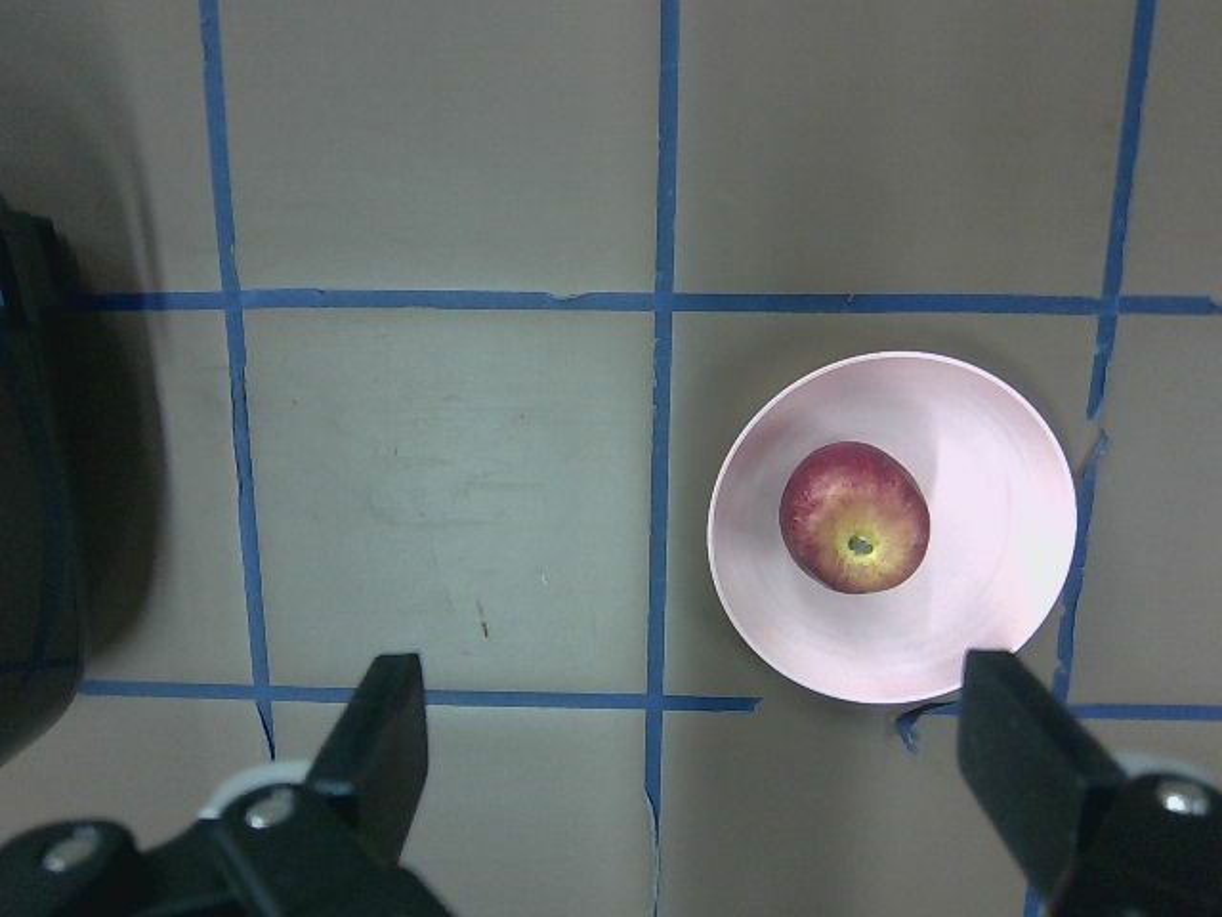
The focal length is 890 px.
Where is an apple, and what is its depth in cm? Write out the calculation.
Pixel: (854, 511)
Edge pixels: (800, 464), (910, 575)
Size in pixels = √((910 − 800)² + (575 − 464)²) = 156 px
Physical size ≈ 7.7 cm
Distance = focal length × physical size / size in pixels = 890 × 7.7 / 156 = 43.9 cm
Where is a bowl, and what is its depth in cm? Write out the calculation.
Pixel: (982, 453)
Edge pixels: (736, 625), (1047, 424)
Size in pixels = √((1047 − 736)² + (625 − 424)²) = 370 px
Physical size ≈ 19.6 cm
Distance = focal length × physical size / size in pixels = 890 × 19.6 / 370 = 47.1 cm
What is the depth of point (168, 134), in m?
0.475
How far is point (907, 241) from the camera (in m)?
0.476
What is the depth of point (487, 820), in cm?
55.6
